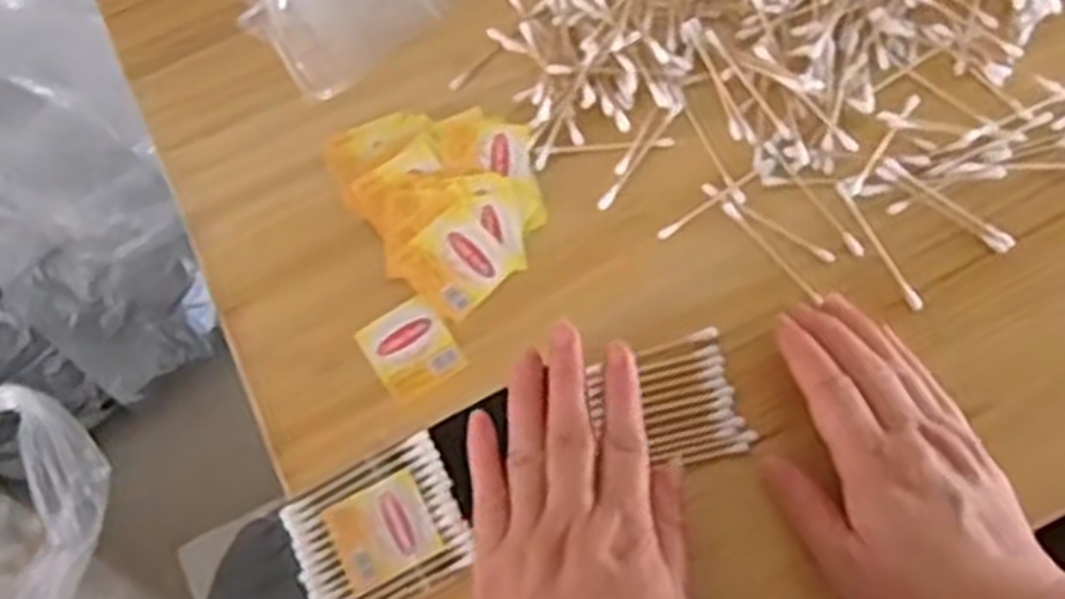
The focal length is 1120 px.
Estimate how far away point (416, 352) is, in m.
0.534
